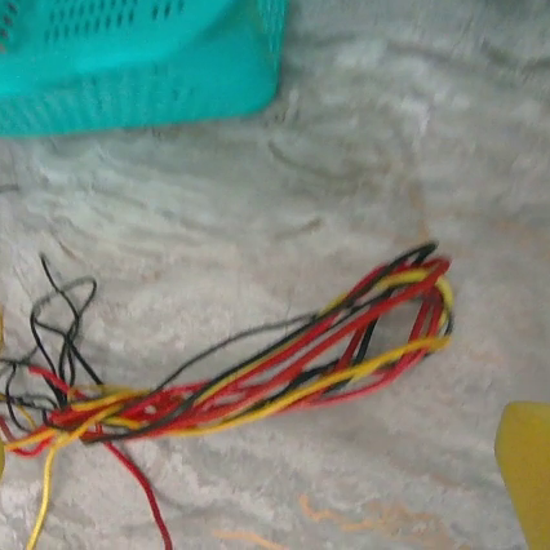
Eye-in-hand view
**Question:** Gripper-frame vertical error to the teal basket seen at x=0, y=32 in millimeters?
**Answer:** up 55 mm

**Question:** Along the line the hand is pointing, how far ahead of the fingertips does the teal basket seen at x=0, y=32 lie in millimeters?
**Answer:** about 296 mm

**Question:** Does the teal basket seen at x=0, y=32 lie left or right of the jaws?
**Answer:** left

